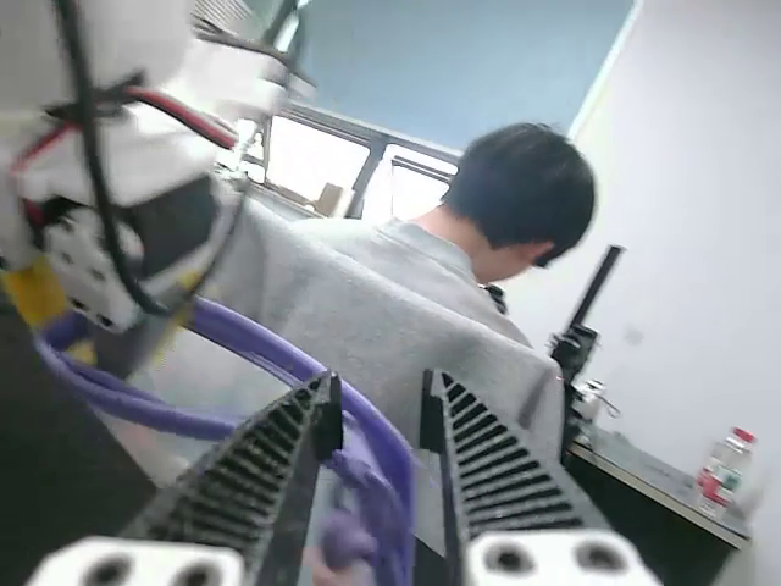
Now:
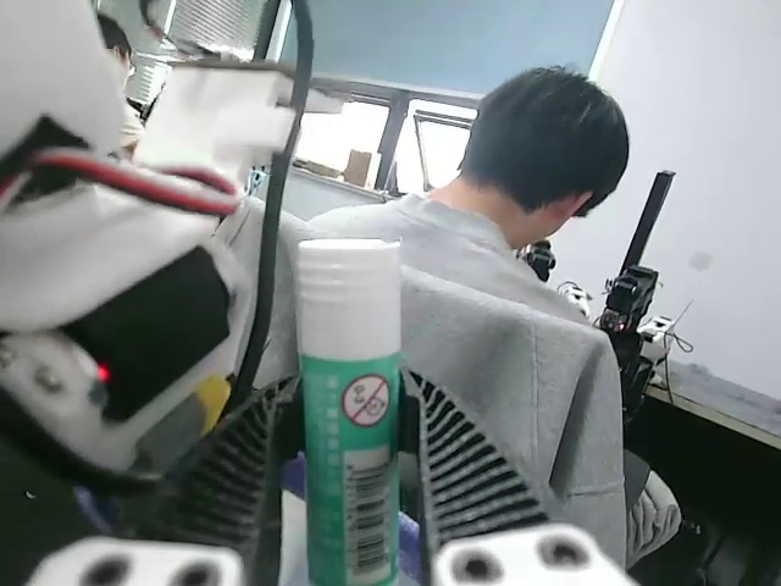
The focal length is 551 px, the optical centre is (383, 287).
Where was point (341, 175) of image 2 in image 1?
[310, 204]
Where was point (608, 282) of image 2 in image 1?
[552, 335]
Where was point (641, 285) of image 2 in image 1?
[582, 342]
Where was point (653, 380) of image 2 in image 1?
[579, 439]
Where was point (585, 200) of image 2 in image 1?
[546, 250]
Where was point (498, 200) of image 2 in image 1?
[471, 233]
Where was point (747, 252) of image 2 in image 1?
[677, 334]
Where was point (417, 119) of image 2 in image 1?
[394, 163]
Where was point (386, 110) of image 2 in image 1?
[365, 150]
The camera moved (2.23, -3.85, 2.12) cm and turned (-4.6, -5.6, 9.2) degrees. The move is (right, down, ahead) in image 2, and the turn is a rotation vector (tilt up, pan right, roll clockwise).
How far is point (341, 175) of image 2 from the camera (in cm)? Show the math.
Match in image 1: (310, 204)
Lens distortion: small
Without the rotation = (310, 204) rotated by (4.6, 5.6, -9.2) degrees = (347, 168)
Parallax in y = 168 - 175 = -7 px, too small to triangulate
Depth by eye ≈ 200.8 cm
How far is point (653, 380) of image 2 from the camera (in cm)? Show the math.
Match in image 1: (579, 439)
Lens distortion: small
Without the rotation = (579, 439) rotated by (4.6, 5.6, -9.2) degrees = (657, 360)
Parallax in y = 360 - 380 = -20 px
Pixels from centre = 360 - 287 = 73 px
Depth = (focal length × move down - pixels from centre × move ahead) / parallax = (551 × (-3.85) - 73 × 2.12) / (-20) = (-2121.35 - 154.76) / (-20) = -2276.11 / (-20) = 113.8 cm
